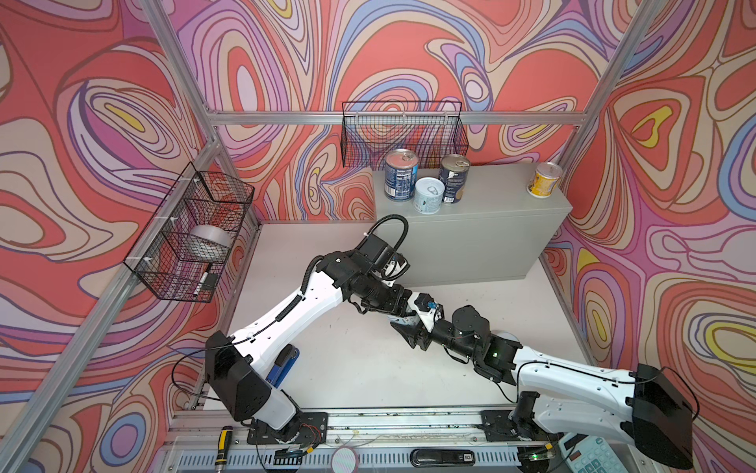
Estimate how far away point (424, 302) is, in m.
0.611
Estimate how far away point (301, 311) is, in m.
0.464
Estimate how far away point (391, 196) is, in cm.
78.7
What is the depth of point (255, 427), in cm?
73.7
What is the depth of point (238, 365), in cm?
40.2
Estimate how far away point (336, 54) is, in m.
0.822
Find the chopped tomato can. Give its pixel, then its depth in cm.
(454, 168), 73.1 cm
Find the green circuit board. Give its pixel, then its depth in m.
(283, 456), 0.716 m
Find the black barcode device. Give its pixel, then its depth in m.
(418, 458), 0.656 m
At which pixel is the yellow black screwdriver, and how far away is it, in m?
(225, 437), 0.706 m
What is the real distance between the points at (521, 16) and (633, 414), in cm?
92.3
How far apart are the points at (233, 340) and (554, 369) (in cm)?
54.0
